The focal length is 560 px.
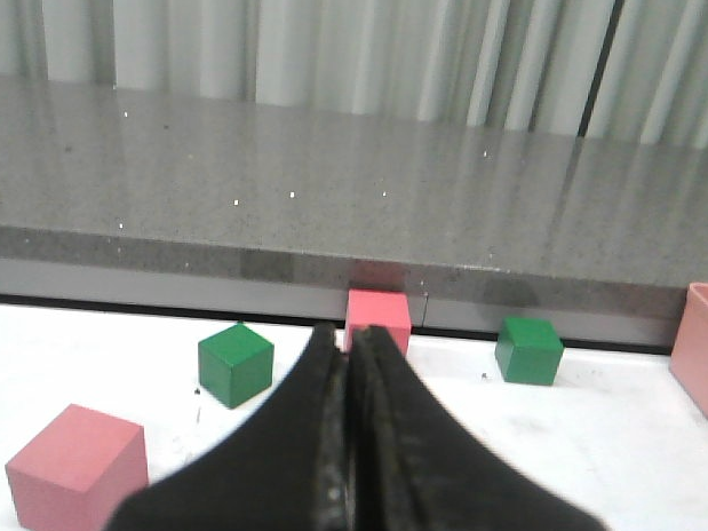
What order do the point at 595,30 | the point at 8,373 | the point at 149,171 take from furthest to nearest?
the point at 595,30 > the point at 149,171 > the point at 8,373

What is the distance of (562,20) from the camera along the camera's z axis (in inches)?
42.15

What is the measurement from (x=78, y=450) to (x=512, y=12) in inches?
40.99

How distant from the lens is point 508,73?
1120 mm

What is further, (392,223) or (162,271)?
(392,223)

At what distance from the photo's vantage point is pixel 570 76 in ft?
3.611

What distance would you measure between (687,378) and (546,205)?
0.280m

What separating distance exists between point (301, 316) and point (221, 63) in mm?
685

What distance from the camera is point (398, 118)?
1.119 m

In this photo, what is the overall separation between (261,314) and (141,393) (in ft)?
0.494

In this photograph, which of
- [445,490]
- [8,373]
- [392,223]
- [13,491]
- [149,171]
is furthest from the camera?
[149,171]

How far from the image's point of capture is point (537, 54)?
42.59 inches

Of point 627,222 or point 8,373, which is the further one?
point 627,222

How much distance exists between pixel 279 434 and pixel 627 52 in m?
1.220

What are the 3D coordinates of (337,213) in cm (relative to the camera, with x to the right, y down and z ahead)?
(-1.9, -6.2, 66.3)

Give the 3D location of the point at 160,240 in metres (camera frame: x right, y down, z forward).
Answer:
(-0.194, -0.025, 0.566)

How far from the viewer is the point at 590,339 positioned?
62.6cm

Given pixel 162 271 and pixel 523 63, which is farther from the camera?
pixel 523 63

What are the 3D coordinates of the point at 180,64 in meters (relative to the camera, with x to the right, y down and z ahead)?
(-0.345, -0.399, 1.104)

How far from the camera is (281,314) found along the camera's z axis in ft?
2.010

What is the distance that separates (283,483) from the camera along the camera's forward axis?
0.064m

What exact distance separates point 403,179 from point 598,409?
396 mm

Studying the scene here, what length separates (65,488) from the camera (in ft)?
1.147
